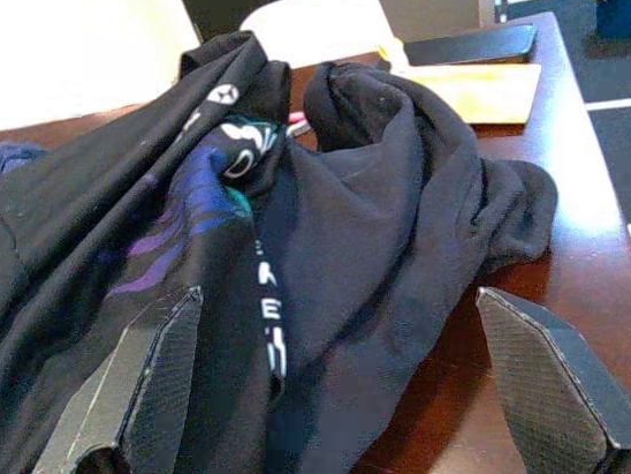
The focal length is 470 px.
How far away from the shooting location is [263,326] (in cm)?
16.1

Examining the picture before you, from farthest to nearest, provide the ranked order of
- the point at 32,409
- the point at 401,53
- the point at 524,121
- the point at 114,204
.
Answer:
the point at 401,53 > the point at 524,121 > the point at 114,204 > the point at 32,409

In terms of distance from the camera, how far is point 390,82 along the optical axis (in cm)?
28.7

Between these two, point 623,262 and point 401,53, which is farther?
point 401,53

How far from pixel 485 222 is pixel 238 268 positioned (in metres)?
0.11

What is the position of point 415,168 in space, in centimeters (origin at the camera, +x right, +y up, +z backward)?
(4.8, 3.3, -22.5)

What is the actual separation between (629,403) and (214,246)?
0.12 meters

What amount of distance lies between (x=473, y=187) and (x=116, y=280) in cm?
16.2

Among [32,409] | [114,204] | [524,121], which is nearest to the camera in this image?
[32,409]

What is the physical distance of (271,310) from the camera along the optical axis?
16.9 centimetres

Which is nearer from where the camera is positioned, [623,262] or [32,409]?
[32,409]

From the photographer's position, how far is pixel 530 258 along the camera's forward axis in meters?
0.21

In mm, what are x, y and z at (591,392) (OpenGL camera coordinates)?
(44, -25, -74)

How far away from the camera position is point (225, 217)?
170 mm

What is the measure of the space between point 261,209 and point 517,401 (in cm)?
14.9

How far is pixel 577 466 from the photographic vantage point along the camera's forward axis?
0.07 m

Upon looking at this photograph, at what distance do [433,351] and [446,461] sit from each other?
51 mm

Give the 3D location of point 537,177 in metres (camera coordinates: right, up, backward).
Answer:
(0.114, 0.031, -0.241)

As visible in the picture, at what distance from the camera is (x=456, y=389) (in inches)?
7.82

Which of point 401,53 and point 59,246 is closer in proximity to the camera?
point 59,246

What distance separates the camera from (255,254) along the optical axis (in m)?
0.18

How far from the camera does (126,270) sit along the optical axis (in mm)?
177

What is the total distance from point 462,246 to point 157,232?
12.7 centimetres
